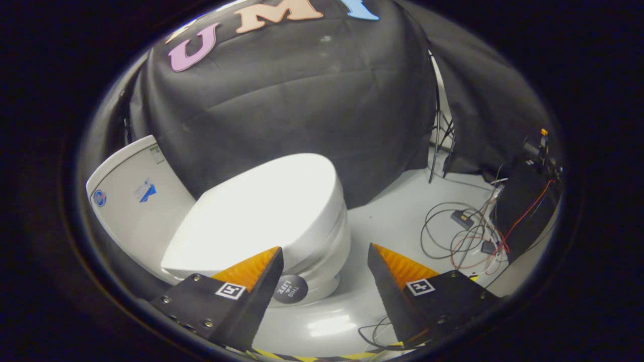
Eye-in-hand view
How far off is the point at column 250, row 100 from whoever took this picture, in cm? 48.6 cm, roughly.
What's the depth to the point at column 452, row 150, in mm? 715 mm from the camera.
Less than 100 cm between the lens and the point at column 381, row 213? Yes.
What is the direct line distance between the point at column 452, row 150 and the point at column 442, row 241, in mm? It comes to 612 mm.
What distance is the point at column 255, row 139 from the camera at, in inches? I'd estimate 22.9 in.
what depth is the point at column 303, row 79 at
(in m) Its depth is about 0.469 m.
